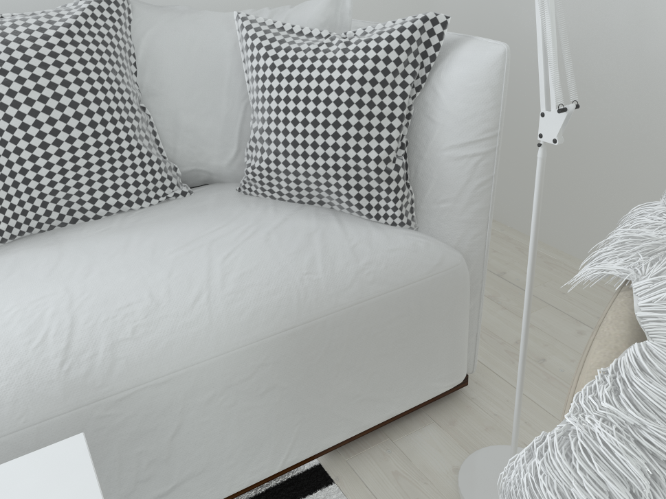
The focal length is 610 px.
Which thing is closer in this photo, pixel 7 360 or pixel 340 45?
pixel 7 360

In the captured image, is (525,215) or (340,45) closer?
(340,45)

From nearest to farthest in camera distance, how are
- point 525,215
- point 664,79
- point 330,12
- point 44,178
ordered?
point 44,178, point 330,12, point 664,79, point 525,215

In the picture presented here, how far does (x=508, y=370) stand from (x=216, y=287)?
2.57ft

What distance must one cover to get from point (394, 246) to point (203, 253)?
362 mm

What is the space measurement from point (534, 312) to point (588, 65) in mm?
708

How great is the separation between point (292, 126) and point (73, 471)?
79 centimetres

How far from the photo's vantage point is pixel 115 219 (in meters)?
1.27

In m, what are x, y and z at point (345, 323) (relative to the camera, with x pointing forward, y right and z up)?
(1.10, 0.02, -0.13)

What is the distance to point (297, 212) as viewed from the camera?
4.16 feet

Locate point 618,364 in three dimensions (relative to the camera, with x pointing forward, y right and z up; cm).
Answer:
(42, 20, -8)

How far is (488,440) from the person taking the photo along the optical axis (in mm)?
1271

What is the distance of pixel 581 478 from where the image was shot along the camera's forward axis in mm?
367

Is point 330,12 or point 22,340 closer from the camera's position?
point 22,340

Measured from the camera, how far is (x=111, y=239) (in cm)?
117

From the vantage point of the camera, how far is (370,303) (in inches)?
44.0

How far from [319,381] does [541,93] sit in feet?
2.04

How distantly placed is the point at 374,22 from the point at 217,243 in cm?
70

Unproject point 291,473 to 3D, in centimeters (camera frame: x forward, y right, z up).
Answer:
(123, -8, -45)

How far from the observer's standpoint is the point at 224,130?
140cm

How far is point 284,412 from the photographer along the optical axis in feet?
3.62

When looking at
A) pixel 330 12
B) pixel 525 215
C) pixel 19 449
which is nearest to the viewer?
pixel 19 449

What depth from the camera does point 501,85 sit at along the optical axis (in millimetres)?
1111
